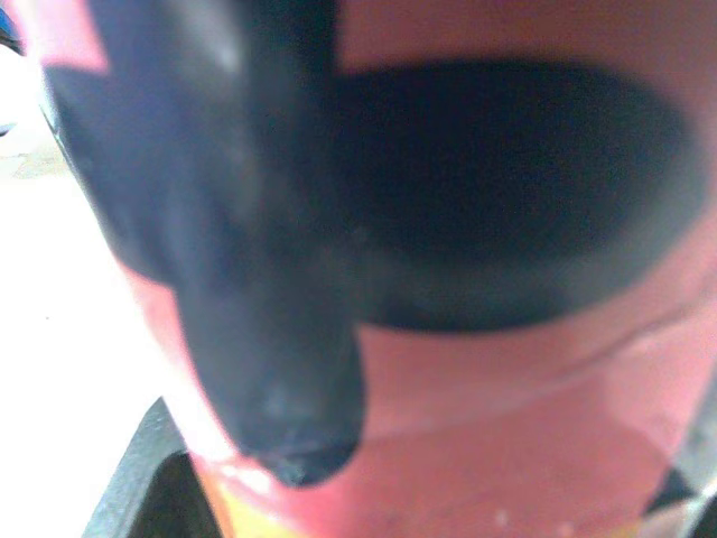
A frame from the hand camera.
Could you work out the distance between pixel (596,201) and pixel (571,406), in centimeters? No need to be exact.
Answer:
About 3 cm apart.
I want to know how far pixel (596,201) is from the camera. (in centimeters) No need to be exact.
Answer:
Close to 6 cm.
Is distance camera to pixel (571,406) smaller than 4 cm?
Answer:
no
How far away from the viewer does pixel (187,307) sit, in centimeters? No need to be exact.
Answer:
I'd estimate 7 cm.
Is the gap between the camera and pixel (605,376) smaller than 5 cm?
Answer:
no
